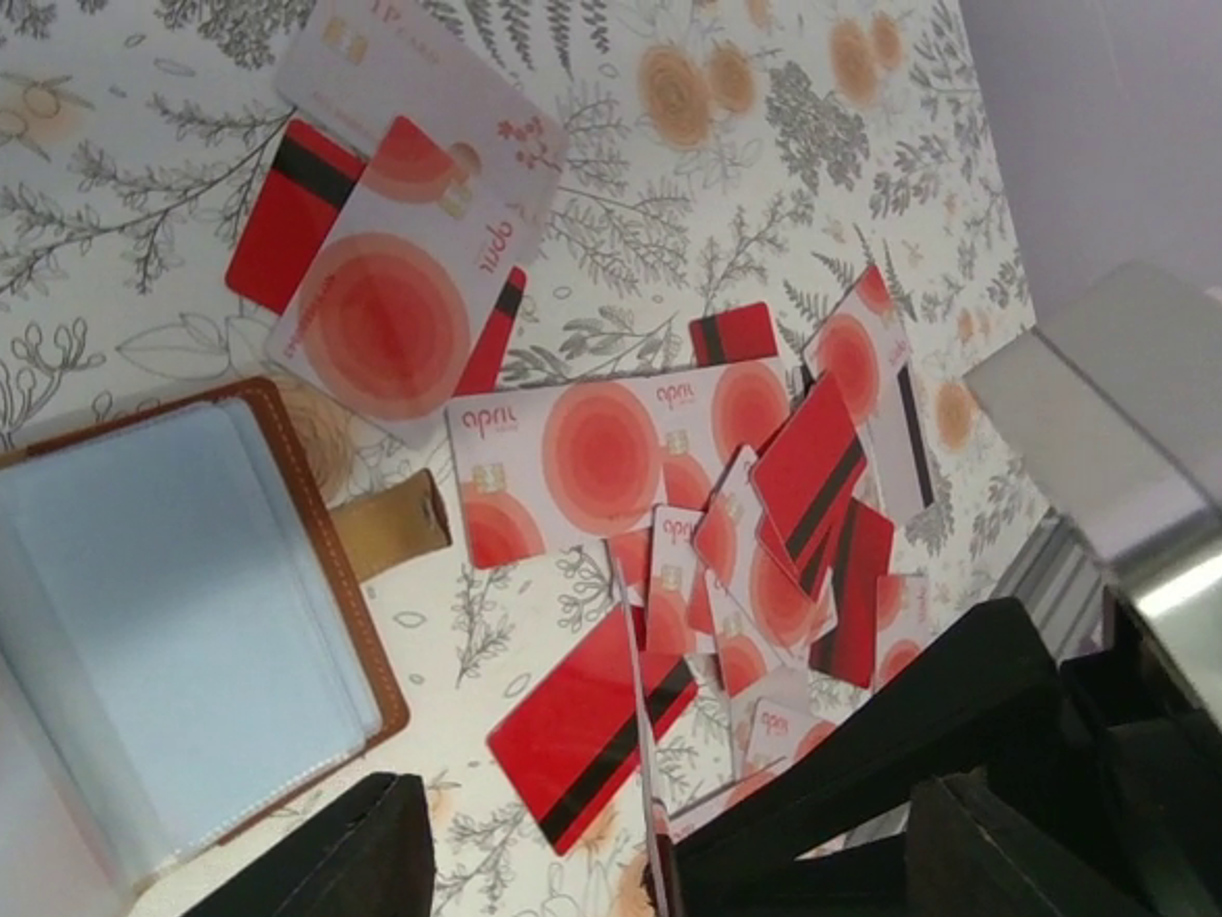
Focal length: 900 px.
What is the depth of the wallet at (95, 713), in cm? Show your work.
Actual size ≈ 9.9 cm
Opposite edges: (17, 454), (147, 884)
Apparent size = √((147 - 17)² + (884 - 454)²) = 449 px
Depth = focal length × actual size / apparent size = 900 × 9.9 / 449 = 19.8 cm
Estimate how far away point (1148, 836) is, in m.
0.118
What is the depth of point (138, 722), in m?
0.200
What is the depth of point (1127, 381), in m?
0.086
